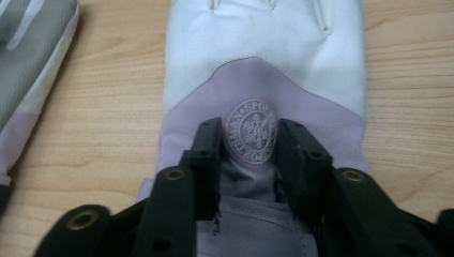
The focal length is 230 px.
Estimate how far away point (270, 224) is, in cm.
7.8
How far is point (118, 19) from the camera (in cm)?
18.4
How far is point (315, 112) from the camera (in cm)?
9.4
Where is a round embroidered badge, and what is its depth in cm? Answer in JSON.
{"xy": [251, 121], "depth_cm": 9.0}
